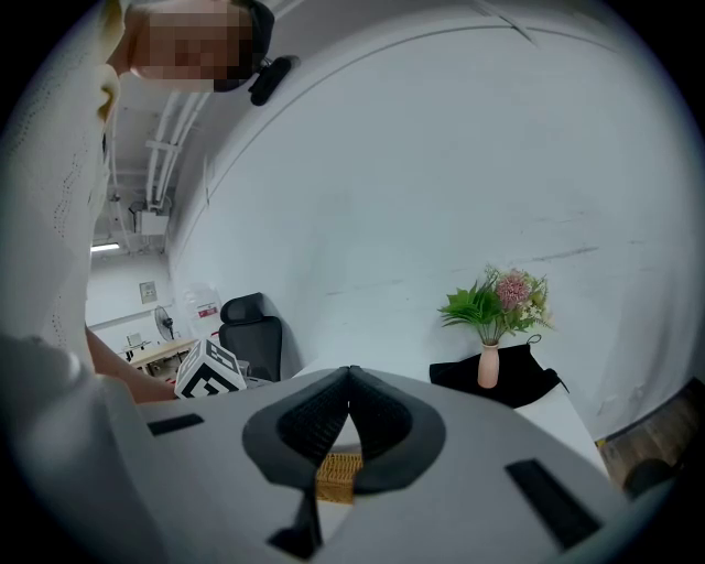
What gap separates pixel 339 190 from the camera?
0.575m

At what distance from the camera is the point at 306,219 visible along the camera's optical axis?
66.4cm

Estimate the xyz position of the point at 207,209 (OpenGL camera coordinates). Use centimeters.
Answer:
(-132.8, 68.7, -116.2)

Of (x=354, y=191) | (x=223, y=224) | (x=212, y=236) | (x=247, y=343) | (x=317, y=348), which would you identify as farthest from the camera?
(x=212, y=236)

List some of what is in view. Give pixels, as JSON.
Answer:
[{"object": "box", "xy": [338, 474]}]

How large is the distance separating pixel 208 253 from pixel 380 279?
62.58 inches

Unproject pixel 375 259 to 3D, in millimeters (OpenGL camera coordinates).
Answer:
(76, 86, -560)

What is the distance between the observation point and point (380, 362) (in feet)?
1.999

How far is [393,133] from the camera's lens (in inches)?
17.56

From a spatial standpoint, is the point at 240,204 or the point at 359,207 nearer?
the point at 359,207

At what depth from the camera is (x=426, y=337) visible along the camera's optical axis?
1.692 feet

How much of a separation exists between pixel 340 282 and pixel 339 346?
10.94 inches

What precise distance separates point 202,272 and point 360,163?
1.865 metres

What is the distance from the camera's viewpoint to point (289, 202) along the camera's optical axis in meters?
0.695

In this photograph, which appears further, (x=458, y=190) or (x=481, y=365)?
(x=458, y=190)

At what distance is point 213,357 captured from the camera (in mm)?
156

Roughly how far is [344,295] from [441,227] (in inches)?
16.22

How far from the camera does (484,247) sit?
397 mm
